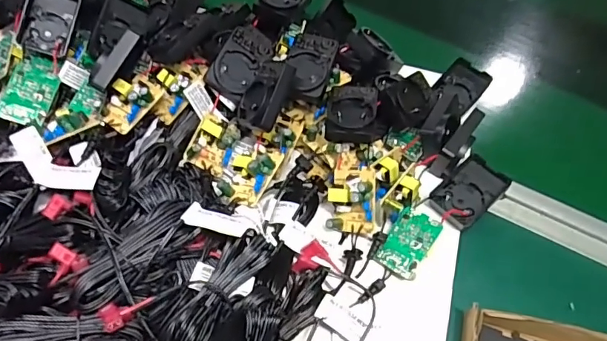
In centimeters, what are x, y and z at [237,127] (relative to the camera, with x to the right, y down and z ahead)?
(-5.9, -3.8, 42.0)

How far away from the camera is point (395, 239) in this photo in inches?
14.73

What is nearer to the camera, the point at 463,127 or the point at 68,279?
the point at 68,279

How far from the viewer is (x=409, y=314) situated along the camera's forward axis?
0.359 metres

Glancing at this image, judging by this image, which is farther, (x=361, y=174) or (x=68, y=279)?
(x=361, y=174)

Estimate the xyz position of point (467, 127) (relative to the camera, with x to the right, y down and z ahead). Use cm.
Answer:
(13.5, -3.6, 39.3)

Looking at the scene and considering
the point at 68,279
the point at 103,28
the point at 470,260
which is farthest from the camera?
the point at 103,28

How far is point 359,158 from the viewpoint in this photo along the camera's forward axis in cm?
39.5

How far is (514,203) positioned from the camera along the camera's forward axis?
416 mm

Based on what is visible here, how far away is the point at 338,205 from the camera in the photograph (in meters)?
0.377

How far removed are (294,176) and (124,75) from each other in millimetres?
171

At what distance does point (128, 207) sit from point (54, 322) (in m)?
0.093

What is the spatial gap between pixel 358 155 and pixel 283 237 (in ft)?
0.311

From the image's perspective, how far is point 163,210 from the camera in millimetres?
335

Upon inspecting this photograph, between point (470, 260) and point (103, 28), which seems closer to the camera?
point (470, 260)

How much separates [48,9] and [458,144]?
38.0 centimetres

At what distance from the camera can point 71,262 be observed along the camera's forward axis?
1.021 ft

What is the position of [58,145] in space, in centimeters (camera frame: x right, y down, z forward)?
(-19.1, -1.9, 37.0)

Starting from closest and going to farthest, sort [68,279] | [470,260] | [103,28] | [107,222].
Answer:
[68,279] < [107,222] < [470,260] < [103,28]

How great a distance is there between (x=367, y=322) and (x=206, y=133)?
0.195 m

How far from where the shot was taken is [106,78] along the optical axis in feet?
1.241

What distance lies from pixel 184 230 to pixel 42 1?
0.264 m

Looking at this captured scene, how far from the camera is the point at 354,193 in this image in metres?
0.362
